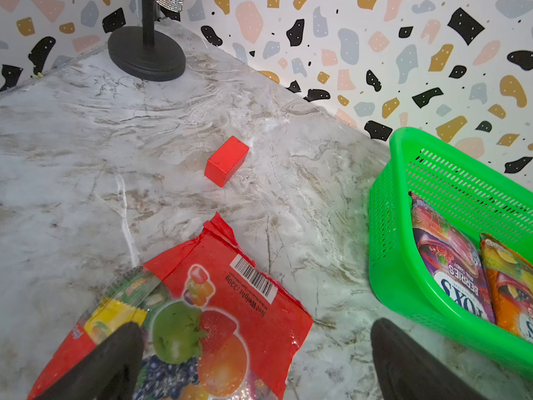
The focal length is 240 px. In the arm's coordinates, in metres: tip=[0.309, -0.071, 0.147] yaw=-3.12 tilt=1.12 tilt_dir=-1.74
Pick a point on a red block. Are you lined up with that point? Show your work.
Red block: pixel (226, 161)
Spot straight below the gripper: (211, 351)
Error right in the image: about 0.003 m
Error up in the image: about 0.183 m
Image right, in the arm's axes = (cos(yaw), sin(yaw)) = (cos(-3.12), sin(-3.12)) = (-1.000, -0.022)
Image up, in the arm's axes = (-sin(yaw), cos(yaw)) = (0.022, -1.000)
Move = error right * image right + error up * image up = 0.003 * (-1.000, -0.022) + 0.183 * (0.022, -1.000) = (0.001, -0.183) m
Goal = tip + move = (0.309, -0.071) + (0.001, -0.183) = (0.310, -0.254) m
Length of the move = sqrt(0.001^2 + (-0.183)^2) = 0.183 m
Lined up (within 0.02 m)? 0.183 >= 0.02, so no
